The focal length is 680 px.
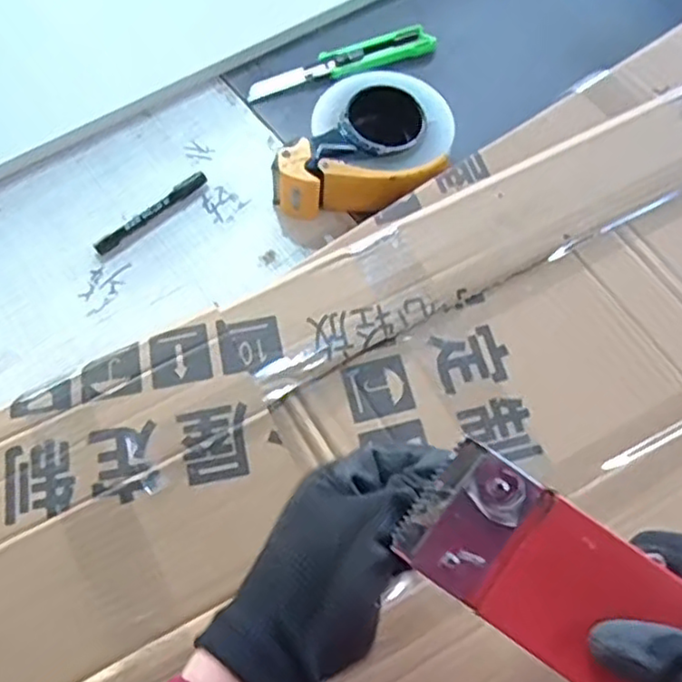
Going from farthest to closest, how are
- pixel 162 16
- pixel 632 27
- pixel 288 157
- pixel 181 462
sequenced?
1. pixel 162 16
2. pixel 632 27
3. pixel 288 157
4. pixel 181 462

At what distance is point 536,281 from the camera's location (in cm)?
50.3

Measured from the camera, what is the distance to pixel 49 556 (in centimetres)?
41.6

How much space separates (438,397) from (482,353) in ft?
0.154

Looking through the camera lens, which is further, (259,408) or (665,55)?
(665,55)

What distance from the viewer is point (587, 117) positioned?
2.089 ft

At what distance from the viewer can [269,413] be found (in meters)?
0.455

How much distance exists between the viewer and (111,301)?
62.6 cm

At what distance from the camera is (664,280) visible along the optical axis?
19.84 inches

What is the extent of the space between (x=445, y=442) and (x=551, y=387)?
8.5 cm

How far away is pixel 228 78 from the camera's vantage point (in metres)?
0.729

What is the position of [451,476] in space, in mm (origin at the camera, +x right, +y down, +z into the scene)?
(45, 56, 280)

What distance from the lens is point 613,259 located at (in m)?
0.509

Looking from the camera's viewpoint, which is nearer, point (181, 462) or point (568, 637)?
point (568, 637)

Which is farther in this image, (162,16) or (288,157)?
(162,16)

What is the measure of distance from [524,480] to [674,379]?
0.821ft

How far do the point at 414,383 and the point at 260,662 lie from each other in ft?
0.803

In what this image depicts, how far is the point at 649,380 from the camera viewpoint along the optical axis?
1.555 ft

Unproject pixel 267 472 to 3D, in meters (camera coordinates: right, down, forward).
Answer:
(-0.047, 0.085, 0.439)

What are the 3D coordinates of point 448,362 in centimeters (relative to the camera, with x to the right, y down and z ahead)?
(7.5, 1.5, 47.7)

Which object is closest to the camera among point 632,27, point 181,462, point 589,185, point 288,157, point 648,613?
point 648,613

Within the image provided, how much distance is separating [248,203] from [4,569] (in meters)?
0.393

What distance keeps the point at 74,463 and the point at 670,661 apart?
35.2 cm
